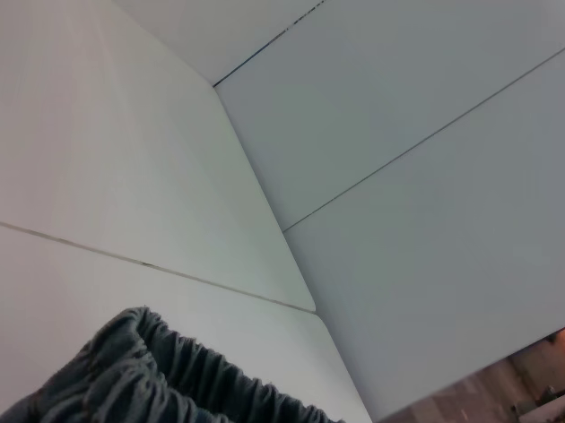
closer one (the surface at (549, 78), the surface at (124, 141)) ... The surface at (124, 141).
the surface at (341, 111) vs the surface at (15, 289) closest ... The surface at (15, 289).
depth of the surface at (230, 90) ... 122.6 cm.
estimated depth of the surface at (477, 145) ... 94.9 cm.
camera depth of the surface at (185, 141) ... 90.0 cm.
